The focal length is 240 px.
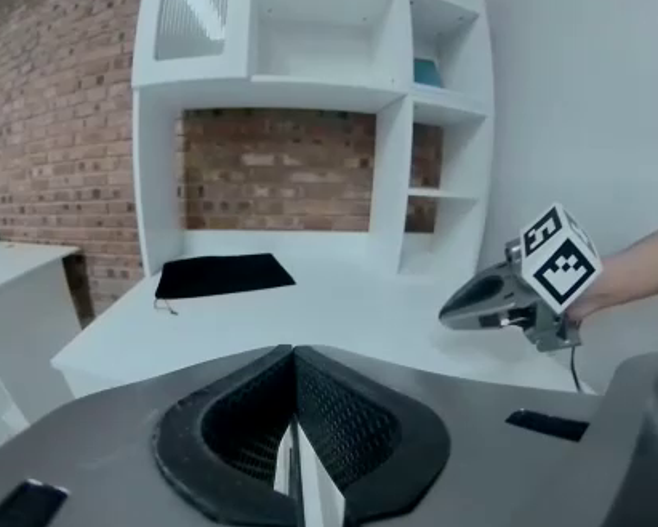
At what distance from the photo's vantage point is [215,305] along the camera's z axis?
19.59 inches

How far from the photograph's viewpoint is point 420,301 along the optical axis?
1.961ft

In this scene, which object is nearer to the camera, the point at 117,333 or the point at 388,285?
the point at 117,333

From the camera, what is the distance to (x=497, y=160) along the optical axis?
946 mm

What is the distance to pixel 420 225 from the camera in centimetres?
100.8

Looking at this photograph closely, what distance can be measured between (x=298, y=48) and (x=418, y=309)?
867 millimetres

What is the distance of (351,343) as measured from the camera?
0.438 m

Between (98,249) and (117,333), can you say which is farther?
(98,249)

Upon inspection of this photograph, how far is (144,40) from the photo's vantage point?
327 millimetres

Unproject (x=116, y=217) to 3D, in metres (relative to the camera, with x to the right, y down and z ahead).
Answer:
(-0.855, -0.166, 0.738)

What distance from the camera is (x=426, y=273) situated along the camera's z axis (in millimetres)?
765

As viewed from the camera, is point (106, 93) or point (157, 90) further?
point (106, 93)

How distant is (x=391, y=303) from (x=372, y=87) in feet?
1.744

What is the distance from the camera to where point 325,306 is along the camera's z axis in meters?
0.548

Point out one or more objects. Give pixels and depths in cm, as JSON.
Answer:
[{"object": "brick wall", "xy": [280, 165], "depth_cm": 81.7}]

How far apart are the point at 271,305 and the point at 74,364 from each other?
0.396m

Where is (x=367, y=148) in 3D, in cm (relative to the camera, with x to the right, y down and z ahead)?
(15.6, -43.1, 85.9)

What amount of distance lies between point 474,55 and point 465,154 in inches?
12.87
